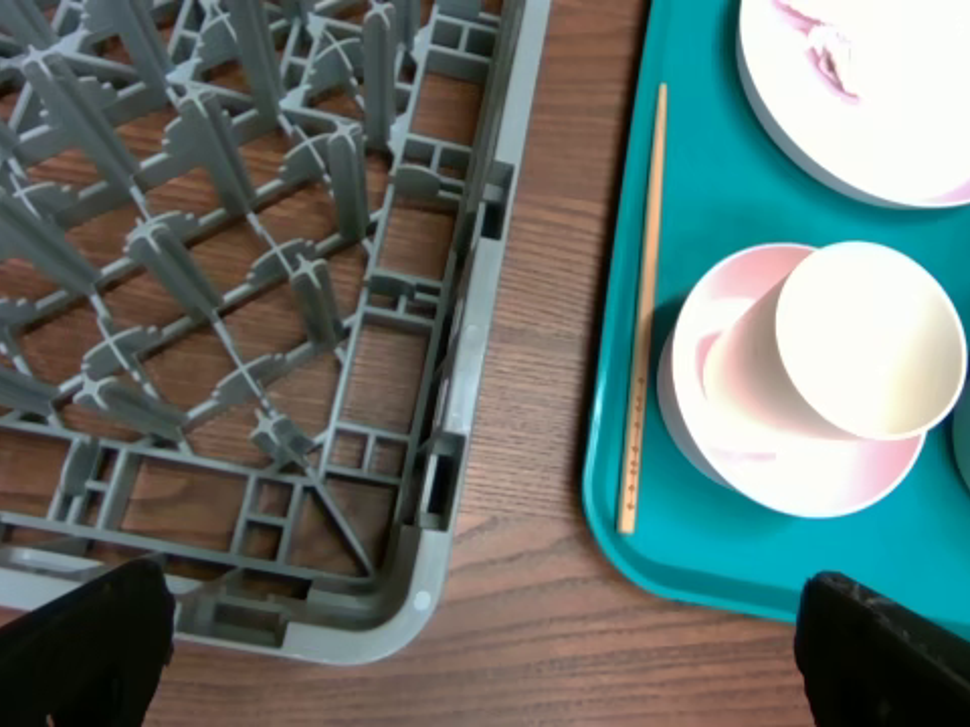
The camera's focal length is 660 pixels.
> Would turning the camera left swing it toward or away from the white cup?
away from
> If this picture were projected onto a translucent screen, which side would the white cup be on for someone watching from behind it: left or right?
left
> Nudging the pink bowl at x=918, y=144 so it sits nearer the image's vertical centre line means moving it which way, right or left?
left
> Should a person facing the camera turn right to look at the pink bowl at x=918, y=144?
no
